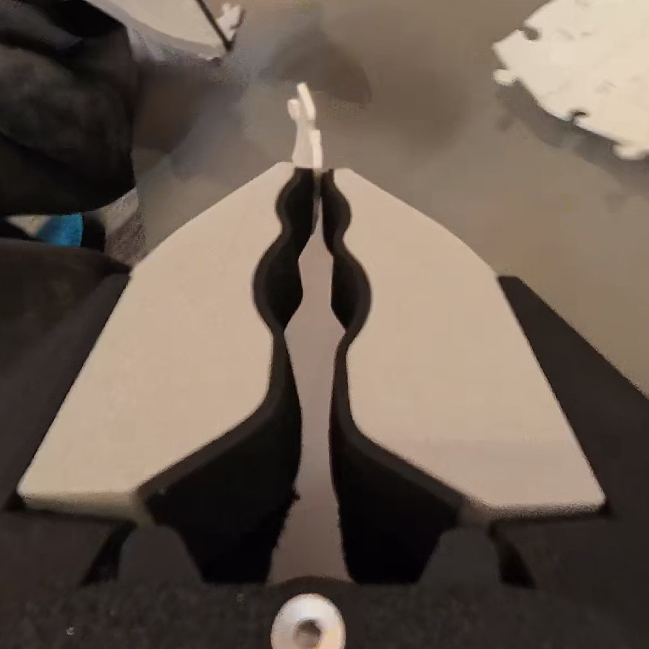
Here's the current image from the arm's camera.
Question: Looking at this photo, what's the depth of point column 354, row 445? Write numbers in words.
Answer: seven centimetres

Question: Depth-wise, how much farther is point column 587, row 143 than point column 57, row 611? Write numbers in words.
Answer: twelve centimetres

Question: Please report the distance between the lens and point column 103, row 32. Write numbers in words.
Answer: thirty centimetres

Question: From point column 66, row 132, how far is point column 354, row 445? Write numbers in words.
Answer: thirty-one centimetres

Question: Report the depth value at point column 276, row 105. Write numbers in words.
Answer: twenty-eight centimetres

Question: Is the distance from the camera to point column 66, row 132 greater than the distance to point column 459, row 542?
Answer: yep

